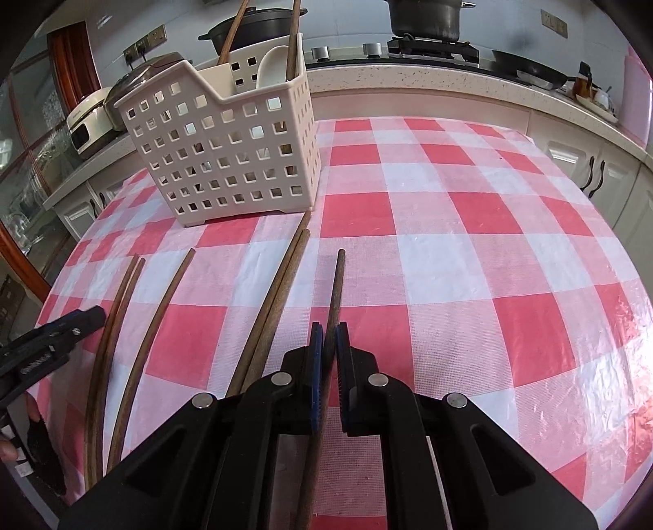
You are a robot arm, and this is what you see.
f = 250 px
Q: Which one's further back, the surface at <244, 232> or the surface at <289, 129>?
A: the surface at <244, 232>
B: the surface at <289, 129>
A: A: the surface at <244, 232>
Q: Which one's further back, the surface at <169, 244> or the surface at <464, 405>?
A: the surface at <169, 244>
B: the surface at <464, 405>
A: A: the surface at <169, 244>
Q: Which one's further back, the surface at <195, 118> or the surface at <408, 85>?
A: the surface at <408, 85>
B: the surface at <195, 118>
A: A: the surface at <408, 85>
Q: Could you estimate how far the surface at <267, 57> is from the camera?
A: 6.0 in
B: 3.1 in
A: A: 6.0 in
